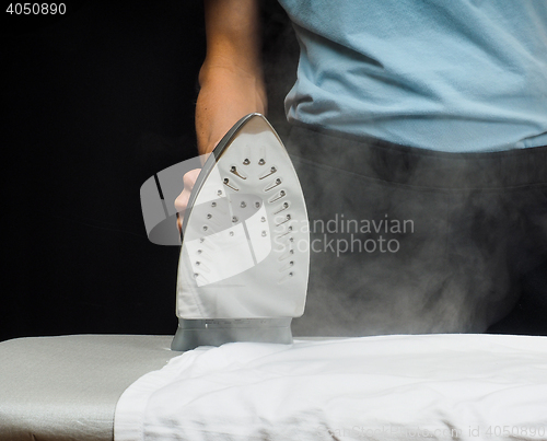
distance camera to the steam iron at (244,243)	0.916 m
estimated depth of pixel (441,131)	0.999 m
pixel (395,190) depth (from camera)	1.038 m
pixel (518,212) observed depth	1.025 m
depth reading for pixel (407,290)	1.077 m
